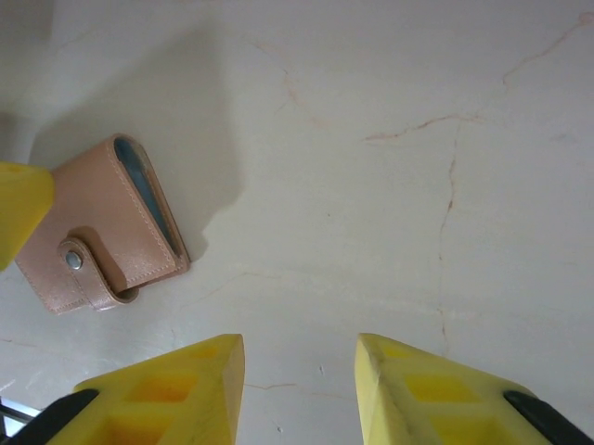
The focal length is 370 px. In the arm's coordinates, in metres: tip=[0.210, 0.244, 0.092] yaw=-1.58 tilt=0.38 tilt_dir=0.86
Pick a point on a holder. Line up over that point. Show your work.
Holder: at (107, 227)
Spot straight below the gripper: (349, 260)
Error right in the image ≈ -0.117 m
Error up in the image ≈ 0.011 m
Image right, in the arm's axes = (cos(yaw), sin(yaw)) = (cos(-1.58), sin(-1.58)) = (-0.009, -1.000)
Image up, in the arm's axes = (-sin(yaw), cos(yaw)) = (1.000, -0.009)
Move = error right × image right + error up × image up = -0.117 × (-0.009, -1.000) + 0.011 × (1.000, -0.009) = (0.012, 0.117) m
Goal = tip + move = (0.210, 0.244) + (0.012, 0.117) = (0.222, 0.361) m
Distance to move = √(0.012² + 0.117²) = 0.118 m
Lined up already (within 0.02 m)? 0.118 ≥ 0.02, so no
